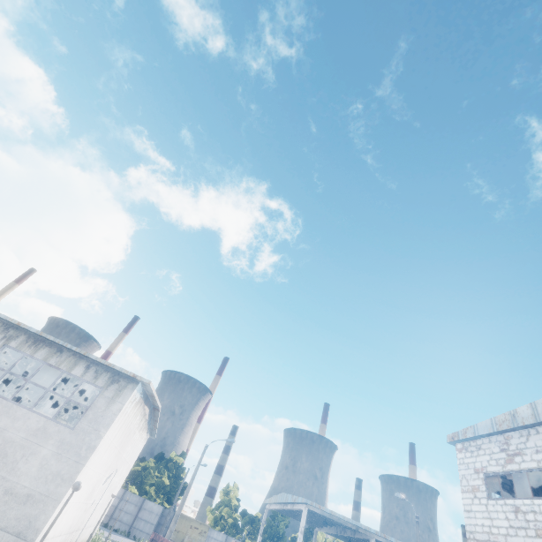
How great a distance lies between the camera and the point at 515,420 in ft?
42.2

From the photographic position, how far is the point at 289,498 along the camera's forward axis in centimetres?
2955

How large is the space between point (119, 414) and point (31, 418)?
3677 mm

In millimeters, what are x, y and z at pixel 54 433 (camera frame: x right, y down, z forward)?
(-10017, 7579, 13063)

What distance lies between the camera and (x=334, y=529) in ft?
107

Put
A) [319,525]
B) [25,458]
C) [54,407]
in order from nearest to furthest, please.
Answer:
[25,458], [54,407], [319,525]

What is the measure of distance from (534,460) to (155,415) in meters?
23.9

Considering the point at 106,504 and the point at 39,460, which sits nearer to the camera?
the point at 39,460

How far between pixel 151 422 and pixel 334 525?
25.3 meters

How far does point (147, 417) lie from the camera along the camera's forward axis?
22.4 m

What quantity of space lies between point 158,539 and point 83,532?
1551 centimetres

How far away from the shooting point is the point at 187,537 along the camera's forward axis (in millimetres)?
41858

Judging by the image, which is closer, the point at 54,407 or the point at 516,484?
the point at 516,484

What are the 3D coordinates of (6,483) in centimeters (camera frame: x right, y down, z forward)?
(-1093, 882, 1168)

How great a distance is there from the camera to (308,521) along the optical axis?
34814 mm

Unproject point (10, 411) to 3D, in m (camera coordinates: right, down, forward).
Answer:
(-12.07, 6.57, 13.10)

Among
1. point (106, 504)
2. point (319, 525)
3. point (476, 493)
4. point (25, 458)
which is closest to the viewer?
point (25, 458)

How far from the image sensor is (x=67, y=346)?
49.5 ft

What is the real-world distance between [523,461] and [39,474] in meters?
20.9

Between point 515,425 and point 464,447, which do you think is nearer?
point 515,425

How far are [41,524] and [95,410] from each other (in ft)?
13.9

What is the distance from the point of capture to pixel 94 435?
13441mm

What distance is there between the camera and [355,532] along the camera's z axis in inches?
1140
